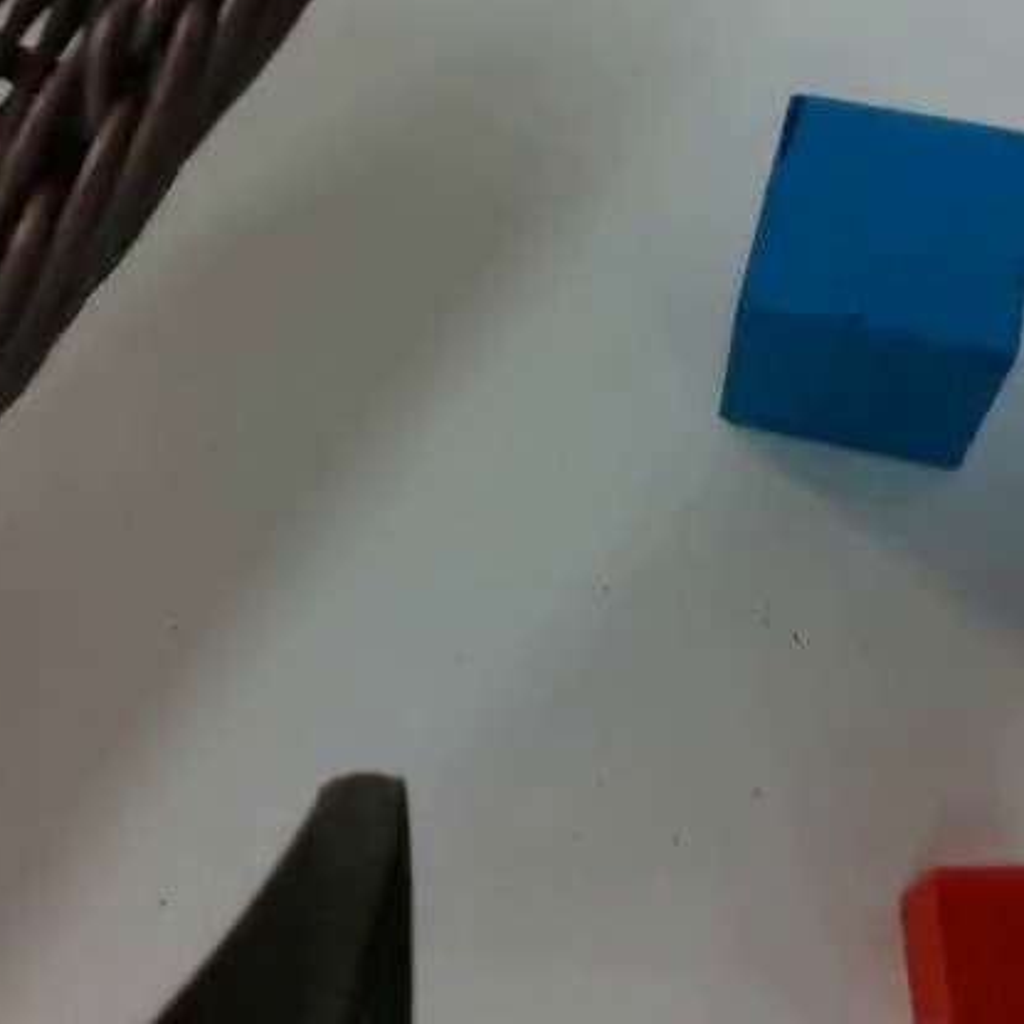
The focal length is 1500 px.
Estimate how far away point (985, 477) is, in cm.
31.2
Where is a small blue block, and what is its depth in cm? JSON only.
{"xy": [882, 307], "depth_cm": 27.4}
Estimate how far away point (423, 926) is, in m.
0.281
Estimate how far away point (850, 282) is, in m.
0.277
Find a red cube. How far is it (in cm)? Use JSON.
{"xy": [1007, 943], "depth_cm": 24.6}
